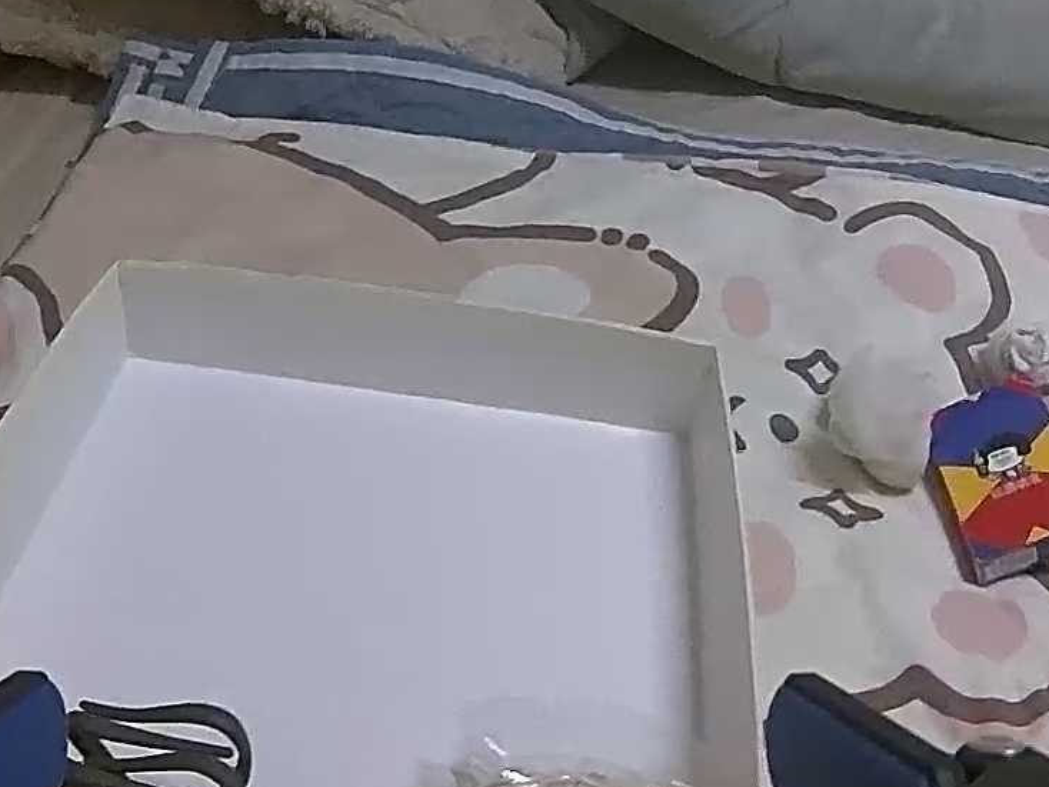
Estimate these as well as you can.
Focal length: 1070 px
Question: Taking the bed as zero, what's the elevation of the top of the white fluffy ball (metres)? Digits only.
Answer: 0.029

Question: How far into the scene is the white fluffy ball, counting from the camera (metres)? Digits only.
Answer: 0.432

